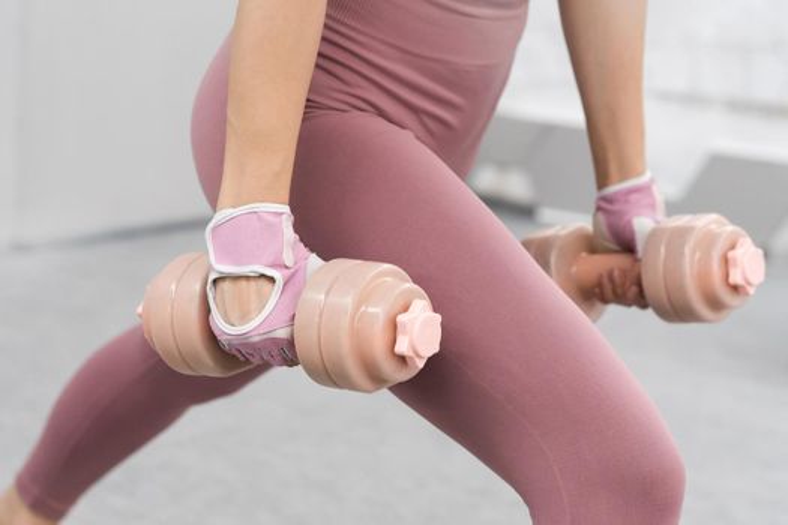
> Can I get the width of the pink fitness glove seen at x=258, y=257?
Just about 0.09 m.
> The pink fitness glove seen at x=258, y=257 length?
close to 0.14 m
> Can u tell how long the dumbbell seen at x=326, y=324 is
About 0.26 m.
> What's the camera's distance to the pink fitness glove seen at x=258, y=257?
The depth is 1.70 m.
